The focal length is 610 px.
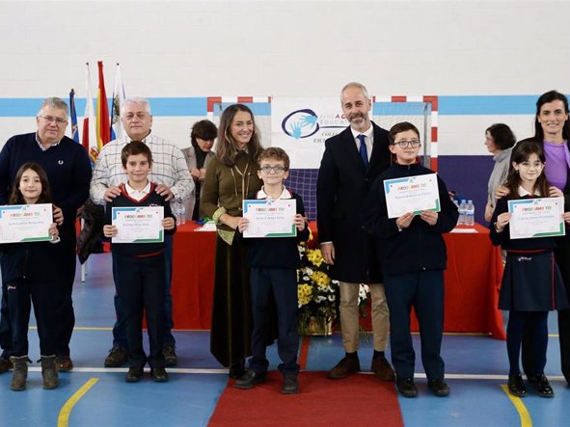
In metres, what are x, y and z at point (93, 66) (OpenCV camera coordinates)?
(-3.53, -2.72, 11.36)

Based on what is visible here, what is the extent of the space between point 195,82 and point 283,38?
1.79 meters

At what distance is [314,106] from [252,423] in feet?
19.7

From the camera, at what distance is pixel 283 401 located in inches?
147

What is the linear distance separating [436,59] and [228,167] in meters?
7.98

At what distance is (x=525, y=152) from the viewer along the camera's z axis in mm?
3676

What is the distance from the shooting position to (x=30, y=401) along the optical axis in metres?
3.77

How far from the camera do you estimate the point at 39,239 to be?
12.8 ft

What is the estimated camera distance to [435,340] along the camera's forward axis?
3776mm

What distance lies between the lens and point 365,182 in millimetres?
3972

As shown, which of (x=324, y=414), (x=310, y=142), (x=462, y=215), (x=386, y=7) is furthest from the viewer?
(x=386, y=7)

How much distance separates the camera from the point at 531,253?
374 centimetres

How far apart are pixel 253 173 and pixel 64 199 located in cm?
138

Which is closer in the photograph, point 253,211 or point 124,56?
point 253,211

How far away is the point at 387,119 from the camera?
9584 millimetres

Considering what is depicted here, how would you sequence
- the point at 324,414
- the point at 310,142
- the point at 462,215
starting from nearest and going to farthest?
the point at 324,414 → the point at 462,215 → the point at 310,142

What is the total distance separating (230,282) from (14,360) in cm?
148

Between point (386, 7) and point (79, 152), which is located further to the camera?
point (386, 7)

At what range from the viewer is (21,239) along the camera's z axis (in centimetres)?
387

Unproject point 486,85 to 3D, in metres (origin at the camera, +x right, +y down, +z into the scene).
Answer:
(3.60, -2.29, 10.91)

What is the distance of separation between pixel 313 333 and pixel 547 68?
313 inches

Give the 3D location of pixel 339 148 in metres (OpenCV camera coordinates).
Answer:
(0.36, -0.43, 4.04)

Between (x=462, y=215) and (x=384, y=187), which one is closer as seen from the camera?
(x=384, y=187)
